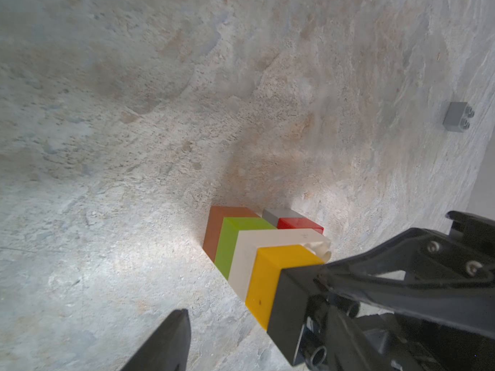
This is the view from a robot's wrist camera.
Input: wrist camera vertical offset from the tool axis to the loose grey brick
Output: 0.6 in up.
Input: How far does the hand have to reach forward to get level with the loose grey brick?
Output: 10.4 in.
Input: Would you say the loose grey brick is left or right of the gripper?
Output: Right.
